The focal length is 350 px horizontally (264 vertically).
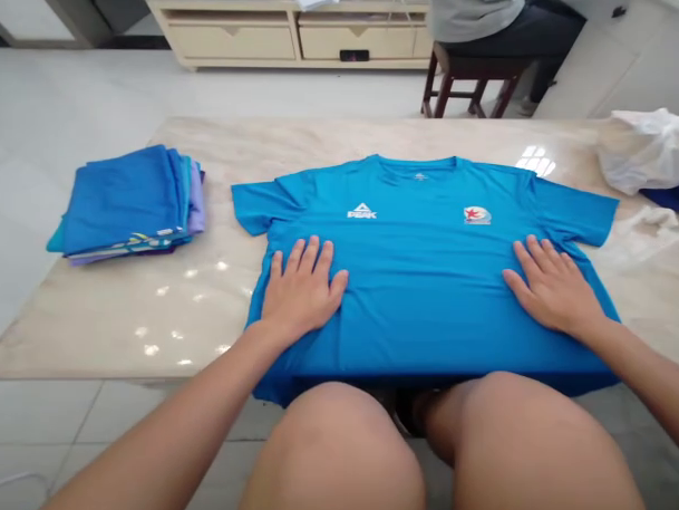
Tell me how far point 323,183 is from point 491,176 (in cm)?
32.6

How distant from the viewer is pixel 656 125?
48.6cm

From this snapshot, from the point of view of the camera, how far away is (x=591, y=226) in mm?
544

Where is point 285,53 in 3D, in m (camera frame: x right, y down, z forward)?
(-0.278, -1.363, 1.635)

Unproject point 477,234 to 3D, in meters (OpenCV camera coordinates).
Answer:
(0.229, -0.047, 0.555)

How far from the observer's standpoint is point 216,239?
59.2 cm

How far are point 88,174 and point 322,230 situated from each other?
39.9cm

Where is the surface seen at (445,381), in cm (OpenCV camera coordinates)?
(13.0, 19.8, 44.0)

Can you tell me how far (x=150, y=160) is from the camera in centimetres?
58.4

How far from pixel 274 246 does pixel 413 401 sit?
16.14 inches

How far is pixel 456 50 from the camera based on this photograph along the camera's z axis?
0.921 metres

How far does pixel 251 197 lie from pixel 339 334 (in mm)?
351

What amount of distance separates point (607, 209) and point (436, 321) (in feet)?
1.377

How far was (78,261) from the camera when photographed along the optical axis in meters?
0.562

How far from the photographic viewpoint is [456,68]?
98.7 cm

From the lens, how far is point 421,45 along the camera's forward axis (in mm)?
1514

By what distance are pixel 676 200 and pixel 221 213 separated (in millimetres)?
806

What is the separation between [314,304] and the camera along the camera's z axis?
0.469 m
